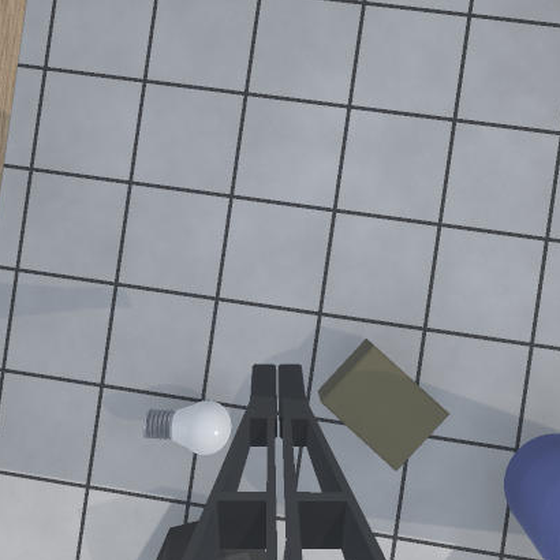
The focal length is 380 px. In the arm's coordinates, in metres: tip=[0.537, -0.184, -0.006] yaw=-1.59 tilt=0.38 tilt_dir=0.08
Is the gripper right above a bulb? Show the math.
Bulb: at (191, 426)
Going straight down, the gripper lands at: (278, 340)
Error right in the image ≈ -0.039 m
Error up in the image ≈ -0.037 m
Image right, in the arm's axes = (cos(yaw), sin(yaw)) = (cos(-1.59), sin(-1.59)) = (-0.019, -1.000)
Image up, in the arm's axes = (-sin(yaw), cos(yaw)) = (1.000, -0.019)
Move = error right × image right + error up × image up = -0.039 × (-0.019, -1.000) + (-0.037) × (1.000, -0.019) = (-0.036, 0.040) m
Goal = tip + move = (0.537, -0.184) + (-0.036, 0.040) = (0.501, -0.144) m
Distance to move = √((-0.036)² + 0.040²) = 0.054 m
Lined up (within 0.02 m)? 0.054 ≥ 0.02, so no
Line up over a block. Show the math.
Block: at (381, 404)
Going straight down, the gripper lands at: (278, 340)
Error right in the image ≈ 0.049 m
Error up in the image ≈ -0.025 m
Image right, in the arm's axes = (cos(yaw), sin(yaw)) = (cos(-1.59), sin(-1.59)) = (-0.019, -1.000)
Image up, in the arm's axes = (-sin(yaw), cos(yaw)) = (1.000, -0.019)
Move = error right × image right + error up × image up = 0.049 × (-0.019, -1.000) + (-0.025) × (1.000, -0.019) = (-0.026, -0.049) m
Goal = tip + move = (0.537, -0.184) + (-0.026, -0.049) = (0.511, -0.233) m
Distance to move = √((-0.026)² + (-0.049)²) = 0.055 m
Lined up before the move (within 0.02 m)? 0.055 ≥ 0.02, so no
